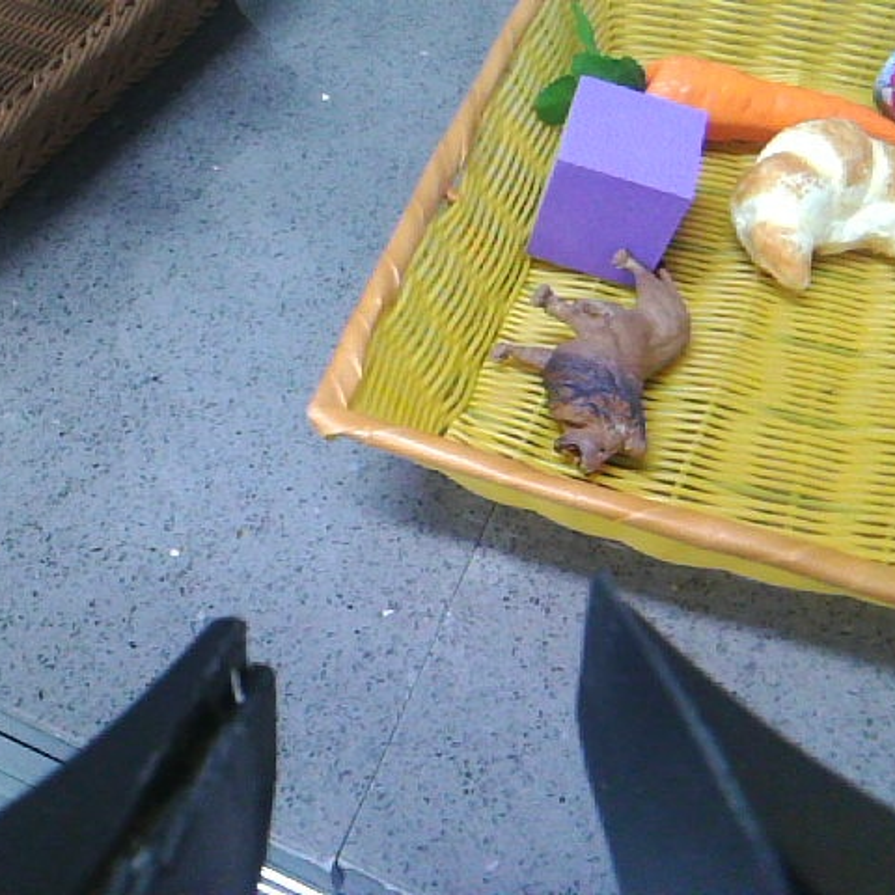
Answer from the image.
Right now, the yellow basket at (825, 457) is 309 millimetres from the gripper tips.
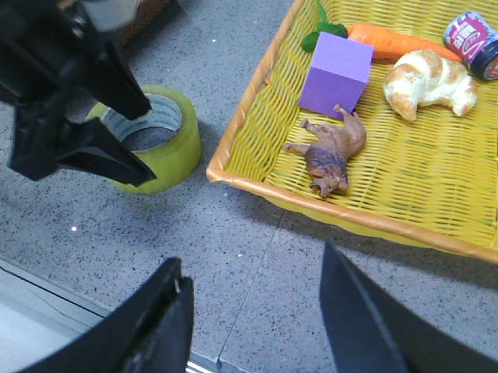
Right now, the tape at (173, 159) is 266 millimetres from the gripper tips.
